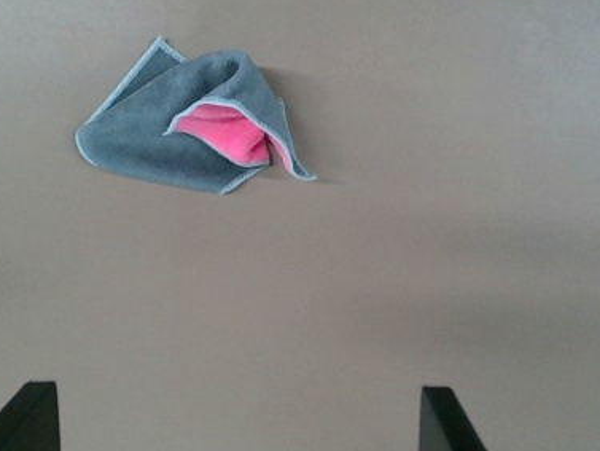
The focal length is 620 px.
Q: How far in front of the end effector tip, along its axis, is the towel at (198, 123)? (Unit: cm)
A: 36.4 centimetres.
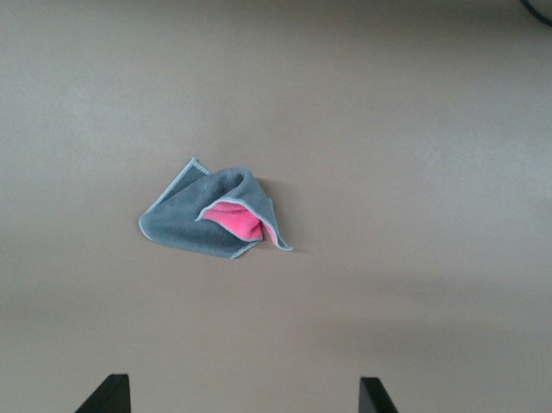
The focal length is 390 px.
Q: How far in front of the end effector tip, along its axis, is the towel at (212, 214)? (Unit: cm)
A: 36.2 centimetres.
